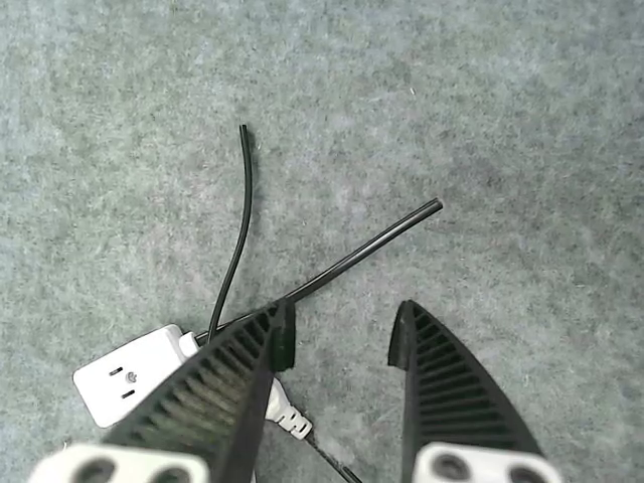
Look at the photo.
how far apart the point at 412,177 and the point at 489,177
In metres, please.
0.034 m.
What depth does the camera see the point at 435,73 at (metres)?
0.204 m.
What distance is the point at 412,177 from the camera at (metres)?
0.208 m.
